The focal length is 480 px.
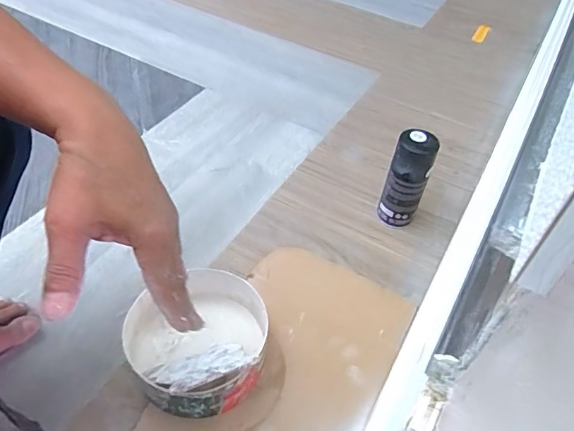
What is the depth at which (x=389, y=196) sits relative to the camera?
0.794 meters

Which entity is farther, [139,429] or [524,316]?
[139,429]

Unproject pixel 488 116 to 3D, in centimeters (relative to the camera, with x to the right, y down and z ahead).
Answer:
(44.1, -21.7, 105.7)

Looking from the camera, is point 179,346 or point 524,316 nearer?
point 524,316

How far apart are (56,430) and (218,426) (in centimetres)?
19.2

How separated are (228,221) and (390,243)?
10.80 inches

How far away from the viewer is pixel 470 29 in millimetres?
1332

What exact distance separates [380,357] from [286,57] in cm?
79.2

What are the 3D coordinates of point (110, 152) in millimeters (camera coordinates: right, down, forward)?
(-120, -43, 328)

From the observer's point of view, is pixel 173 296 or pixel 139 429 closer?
pixel 173 296

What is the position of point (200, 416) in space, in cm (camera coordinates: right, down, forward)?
(-10.6, 24.5, 58.9)

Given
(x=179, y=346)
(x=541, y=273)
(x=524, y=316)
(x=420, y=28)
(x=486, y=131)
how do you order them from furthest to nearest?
(x=420, y=28)
(x=486, y=131)
(x=179, y=346)
(x=524, y=316)
(x=541, y=273)

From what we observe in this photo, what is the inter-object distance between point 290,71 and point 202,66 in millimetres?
205

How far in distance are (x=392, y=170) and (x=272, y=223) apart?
8.58 inches

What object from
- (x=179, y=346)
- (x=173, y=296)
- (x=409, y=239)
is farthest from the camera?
(x=409, y=239)

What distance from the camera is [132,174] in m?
0.339

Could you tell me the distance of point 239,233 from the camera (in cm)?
80.3

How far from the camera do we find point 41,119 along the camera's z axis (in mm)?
330

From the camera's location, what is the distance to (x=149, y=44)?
3.837ft

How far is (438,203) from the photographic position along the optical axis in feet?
2.842

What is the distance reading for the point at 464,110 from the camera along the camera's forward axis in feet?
3.535

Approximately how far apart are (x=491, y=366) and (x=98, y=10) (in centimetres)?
132.0

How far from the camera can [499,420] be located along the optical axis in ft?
0.708
